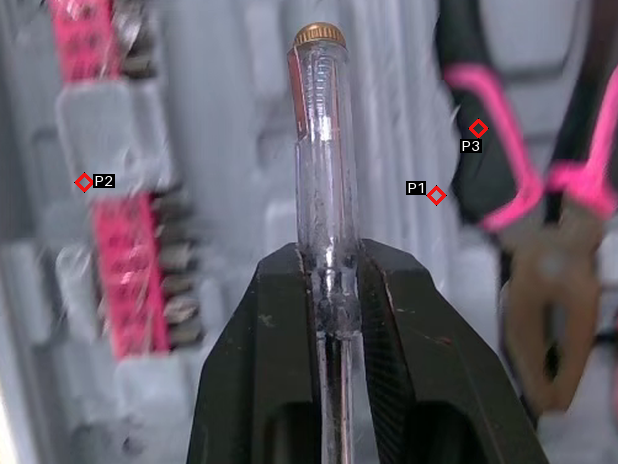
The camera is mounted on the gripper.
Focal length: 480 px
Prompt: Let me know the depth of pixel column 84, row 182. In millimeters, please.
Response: 132 millimetres

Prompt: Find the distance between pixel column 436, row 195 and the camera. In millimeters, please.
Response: 133 millimetres

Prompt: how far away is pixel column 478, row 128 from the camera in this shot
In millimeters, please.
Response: 129 millimetres

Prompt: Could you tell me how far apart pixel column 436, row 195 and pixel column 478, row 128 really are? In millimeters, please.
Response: 21 millimetres

